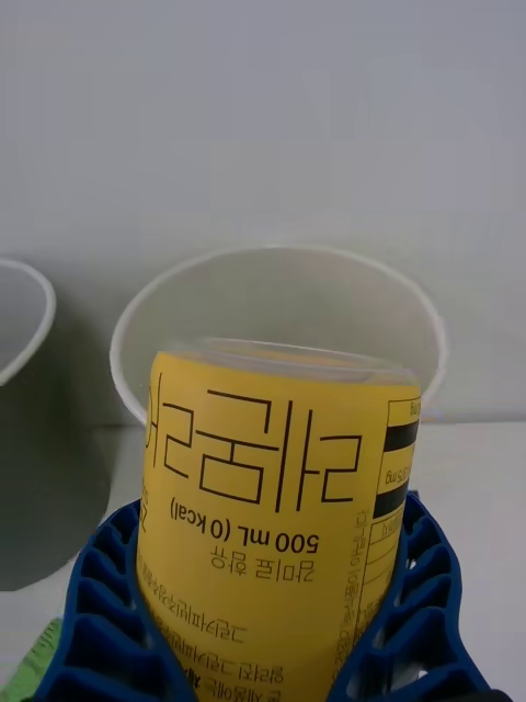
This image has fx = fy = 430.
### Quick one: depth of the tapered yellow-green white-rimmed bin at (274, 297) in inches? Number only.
14.1

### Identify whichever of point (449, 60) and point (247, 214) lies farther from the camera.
point (247, 214)

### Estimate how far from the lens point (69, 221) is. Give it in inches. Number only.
13.1

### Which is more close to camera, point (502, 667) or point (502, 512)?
point (502, 667)

